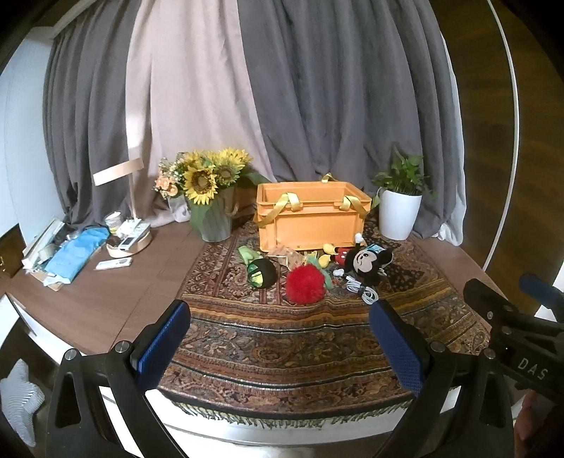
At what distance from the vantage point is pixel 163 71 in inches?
19.02

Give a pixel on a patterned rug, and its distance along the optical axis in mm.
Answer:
(300,338), 339 mm

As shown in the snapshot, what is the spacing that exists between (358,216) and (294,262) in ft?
0.675

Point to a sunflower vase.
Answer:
(212, 197)

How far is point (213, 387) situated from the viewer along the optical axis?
10.10 inches

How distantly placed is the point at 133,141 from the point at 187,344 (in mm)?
721

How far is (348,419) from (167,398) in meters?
0.264

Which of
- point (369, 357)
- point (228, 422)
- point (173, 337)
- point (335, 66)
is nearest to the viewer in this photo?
point (173, 337)

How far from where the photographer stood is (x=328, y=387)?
25.5 centimetres

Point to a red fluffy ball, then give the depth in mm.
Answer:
(305,284), 391 mm

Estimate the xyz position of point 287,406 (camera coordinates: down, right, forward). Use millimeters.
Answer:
(230, 11, 233)

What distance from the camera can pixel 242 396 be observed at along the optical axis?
0.246 meters

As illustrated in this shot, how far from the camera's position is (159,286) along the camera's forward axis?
457mm

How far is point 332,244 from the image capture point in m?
0.581

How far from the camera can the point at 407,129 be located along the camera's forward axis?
527mm

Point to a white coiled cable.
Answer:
(361, 291)

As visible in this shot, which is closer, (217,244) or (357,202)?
(357,202)

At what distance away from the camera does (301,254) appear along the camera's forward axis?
57.0 cm

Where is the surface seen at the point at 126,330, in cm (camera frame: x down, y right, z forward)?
(18.8, -31.6, 33.4)

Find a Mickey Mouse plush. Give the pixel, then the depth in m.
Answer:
[367,262], 0.449 m

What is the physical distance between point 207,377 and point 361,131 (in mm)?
729

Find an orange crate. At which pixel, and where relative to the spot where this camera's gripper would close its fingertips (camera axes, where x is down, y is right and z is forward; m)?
[307, 218], offset (-0.086, 0.070, 0.409)

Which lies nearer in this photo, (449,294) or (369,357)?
(369,357)
